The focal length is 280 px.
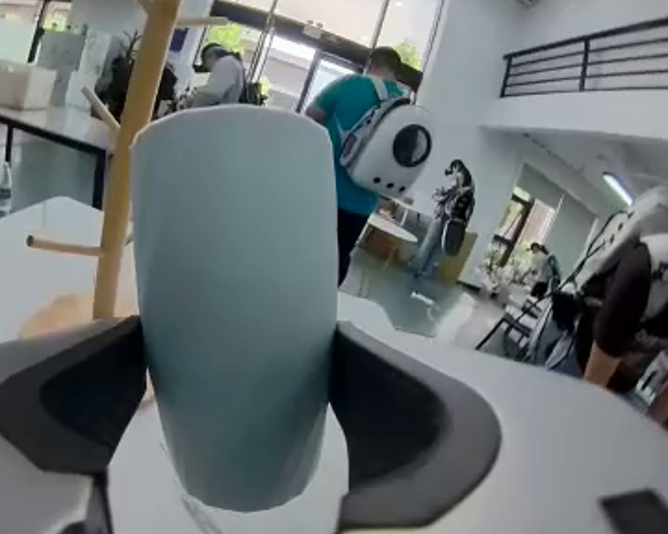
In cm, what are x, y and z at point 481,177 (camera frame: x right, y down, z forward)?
(238.5, -128.0, 432.4)

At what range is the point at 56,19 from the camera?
1781mm

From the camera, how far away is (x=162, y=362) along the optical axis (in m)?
0.07

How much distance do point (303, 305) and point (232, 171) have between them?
4.0 centimetres

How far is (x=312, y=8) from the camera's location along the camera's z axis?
3.00 meters

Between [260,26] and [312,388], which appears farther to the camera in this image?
[260,26]

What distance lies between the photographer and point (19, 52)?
1553 millimetres

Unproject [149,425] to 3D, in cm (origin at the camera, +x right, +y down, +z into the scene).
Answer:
(-15.1, 15.4, 21.3)

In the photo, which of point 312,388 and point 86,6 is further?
point 86,6

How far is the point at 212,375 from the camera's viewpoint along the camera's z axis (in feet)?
0.24

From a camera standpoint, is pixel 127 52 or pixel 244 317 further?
pixel 127 52

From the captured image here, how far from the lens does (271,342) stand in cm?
7.6

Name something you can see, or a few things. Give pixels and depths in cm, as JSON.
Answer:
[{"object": "mug tree", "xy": [140, 67], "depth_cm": 12.6}, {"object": "cup", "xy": [232, 282], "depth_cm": 6.6}]

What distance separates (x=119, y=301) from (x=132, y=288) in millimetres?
41

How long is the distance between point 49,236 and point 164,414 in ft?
1.46

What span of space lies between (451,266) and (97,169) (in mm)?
4697

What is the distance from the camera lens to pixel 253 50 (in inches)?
121.39

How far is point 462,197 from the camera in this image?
3.38 m
